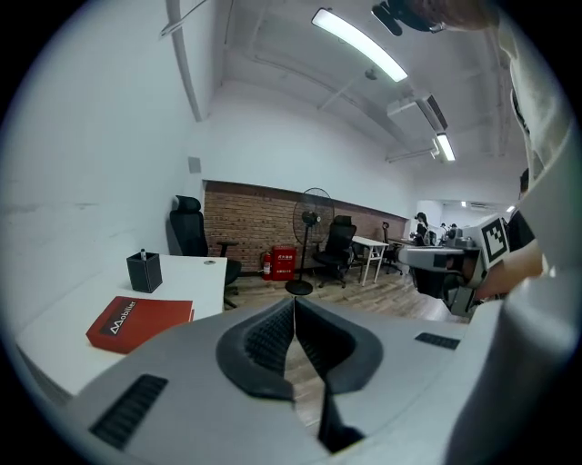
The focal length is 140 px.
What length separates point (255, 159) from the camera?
1742 millimetres

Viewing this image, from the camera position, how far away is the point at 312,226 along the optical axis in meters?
1.842

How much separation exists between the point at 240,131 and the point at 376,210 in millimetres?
3270

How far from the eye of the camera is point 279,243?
2.260 meters

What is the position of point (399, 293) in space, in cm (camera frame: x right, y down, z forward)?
(182.3, 105.0, 184.0)

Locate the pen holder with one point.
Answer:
[144, 272]

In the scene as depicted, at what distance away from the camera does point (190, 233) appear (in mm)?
1214

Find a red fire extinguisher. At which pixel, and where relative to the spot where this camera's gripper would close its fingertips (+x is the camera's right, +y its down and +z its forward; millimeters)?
[266,265], offset (-393, 475, 1966)

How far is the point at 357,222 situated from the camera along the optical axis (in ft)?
9.372

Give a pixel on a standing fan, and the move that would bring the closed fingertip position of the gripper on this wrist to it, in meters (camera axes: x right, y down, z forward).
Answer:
(309, 239), offset (0.247, 0.052, 1.812)

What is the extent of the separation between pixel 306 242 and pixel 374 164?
100.35 inches

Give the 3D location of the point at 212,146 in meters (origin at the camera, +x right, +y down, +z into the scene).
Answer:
(-1.035, -1.118, 1.470)

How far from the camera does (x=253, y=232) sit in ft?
6.771

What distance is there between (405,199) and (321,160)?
3274mm

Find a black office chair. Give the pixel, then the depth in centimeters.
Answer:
(188, 239), 117.0 centimeters

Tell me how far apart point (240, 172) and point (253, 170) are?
17.8 cm

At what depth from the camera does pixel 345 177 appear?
239.6cm

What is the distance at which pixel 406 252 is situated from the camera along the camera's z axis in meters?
0.171

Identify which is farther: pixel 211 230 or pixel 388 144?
pixel 388 144

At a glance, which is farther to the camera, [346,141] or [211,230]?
[346,141]
